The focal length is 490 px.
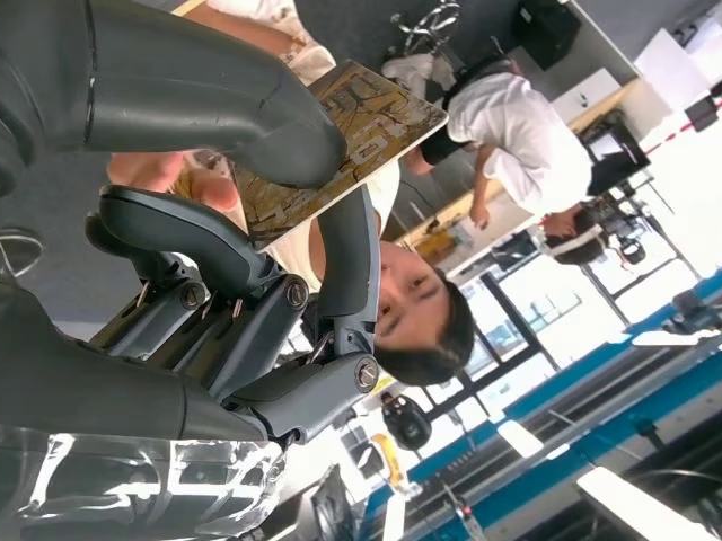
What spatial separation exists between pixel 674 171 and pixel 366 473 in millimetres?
4526

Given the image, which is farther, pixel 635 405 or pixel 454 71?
pixel 635 405

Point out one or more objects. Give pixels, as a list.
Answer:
- brown patterned card (343, 140)

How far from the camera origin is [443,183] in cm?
258.8

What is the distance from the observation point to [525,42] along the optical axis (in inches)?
104.00

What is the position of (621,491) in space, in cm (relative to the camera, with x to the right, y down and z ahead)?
(136.7, 117.0, 259.8)

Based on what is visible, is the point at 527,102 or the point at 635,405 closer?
the point at 527,102

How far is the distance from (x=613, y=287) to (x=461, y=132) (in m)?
3.654

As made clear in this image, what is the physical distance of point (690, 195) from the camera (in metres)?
4.881

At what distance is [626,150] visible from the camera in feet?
8.520

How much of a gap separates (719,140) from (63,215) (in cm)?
551.0

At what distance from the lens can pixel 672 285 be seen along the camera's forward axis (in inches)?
192.82

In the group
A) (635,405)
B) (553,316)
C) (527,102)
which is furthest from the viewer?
(553,316)

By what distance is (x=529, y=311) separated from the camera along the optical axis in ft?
17.114

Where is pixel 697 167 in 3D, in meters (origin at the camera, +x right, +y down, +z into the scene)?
(3.243, -0.996, 4.839)

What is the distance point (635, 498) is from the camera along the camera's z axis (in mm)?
2481

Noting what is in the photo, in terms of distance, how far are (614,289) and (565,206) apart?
348.1 centimetres

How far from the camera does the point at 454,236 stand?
286.5 cm
